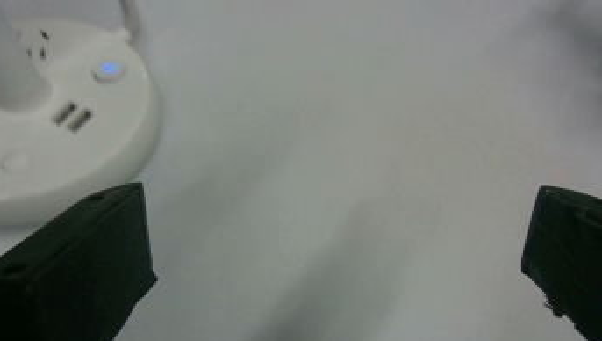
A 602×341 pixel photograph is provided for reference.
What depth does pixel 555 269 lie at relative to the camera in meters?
0.079

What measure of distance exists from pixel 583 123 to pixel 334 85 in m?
0.180

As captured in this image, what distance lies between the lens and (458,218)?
0.697 feet

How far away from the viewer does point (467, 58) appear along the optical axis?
291 mm

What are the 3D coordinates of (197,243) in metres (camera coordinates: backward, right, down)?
(-0.184, -0.051, 0.036)

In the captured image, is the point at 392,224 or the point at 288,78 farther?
the point at 288,78

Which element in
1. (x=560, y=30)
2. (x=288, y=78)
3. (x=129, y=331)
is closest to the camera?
(x=129, y=331)

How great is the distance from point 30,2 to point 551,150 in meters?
0.362

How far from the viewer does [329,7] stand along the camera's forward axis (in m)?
0.300

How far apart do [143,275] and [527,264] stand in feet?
0.289

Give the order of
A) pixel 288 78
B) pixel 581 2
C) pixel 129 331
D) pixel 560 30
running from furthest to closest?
1. pixel 581 2
2. pixel 560 30
3. pixel 288 78
4. pixel 129 331

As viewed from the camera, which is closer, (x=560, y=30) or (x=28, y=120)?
(x=28, y=120)

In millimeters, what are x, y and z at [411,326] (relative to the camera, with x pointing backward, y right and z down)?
(-177, 52, 73)

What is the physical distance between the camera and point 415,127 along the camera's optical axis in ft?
0.803

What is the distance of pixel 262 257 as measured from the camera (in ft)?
0.605

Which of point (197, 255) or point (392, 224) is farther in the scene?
point (392, 224)

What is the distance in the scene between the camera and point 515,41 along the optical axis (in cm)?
31.1

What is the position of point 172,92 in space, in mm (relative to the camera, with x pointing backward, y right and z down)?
(-232, -78, -48)

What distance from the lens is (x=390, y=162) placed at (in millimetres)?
227

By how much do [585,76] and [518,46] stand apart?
5.5 cm

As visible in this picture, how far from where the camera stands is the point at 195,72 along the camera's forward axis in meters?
0.243

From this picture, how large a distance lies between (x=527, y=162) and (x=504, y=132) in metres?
0.025
